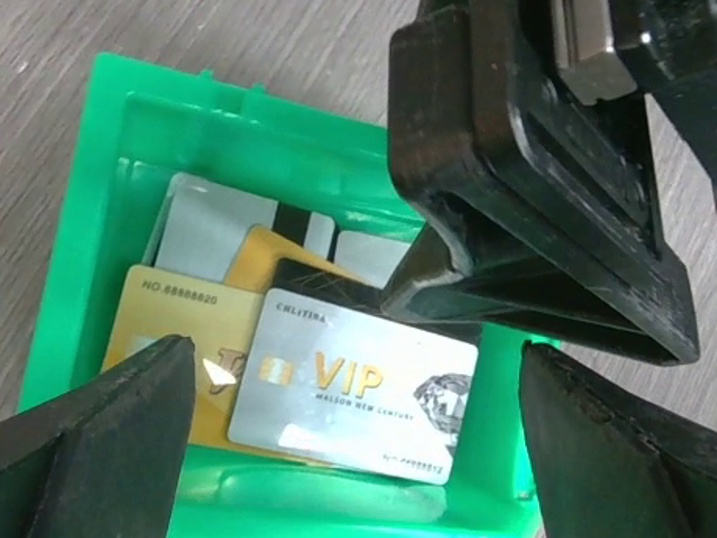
Along the viewing direction, how far away is pixel (628, 523)? Reply in plain English.
=> I'd estimate 0.088 m.
Distance of pixel (515, 381) from the lens? Reply in plain English.
=> About 0.251 m.
Looking at this photo, what's the depth of pixel (493, 106)? Reply in plain English.
=> About 0.069 m from the camera.
Pixel (42, 158) or pixel (647, 485): which one is nearer the camera? Reply in plain English.
=> Pixel (647, 485) is nearer.
distance from camera to pixel (239, 19)? Reply in plain English.
=> It's roughly 0.261 m from the lens.
Please tell me the depth of pixel (81, 499) as seen from the camera. Reply in plain English.
=> Pixel (81, 499) sits about 0.091 m away.
